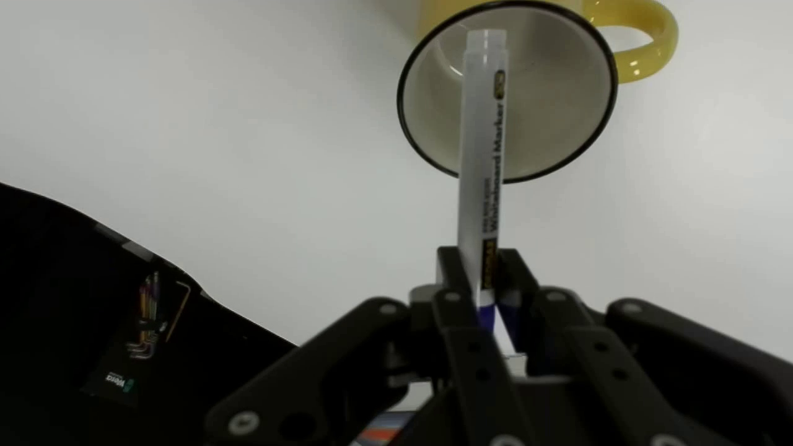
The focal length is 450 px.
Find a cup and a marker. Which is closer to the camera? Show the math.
Cup: pixel (557, 118), depth: about 24.0 cm
Marker: pixel (483, 155), depth: about 15.0 cm
Depths: 15.0 < 24.0
Answer: marker
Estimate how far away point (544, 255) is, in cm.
42.7
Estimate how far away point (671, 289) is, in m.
0.445
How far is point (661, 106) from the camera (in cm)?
29.5
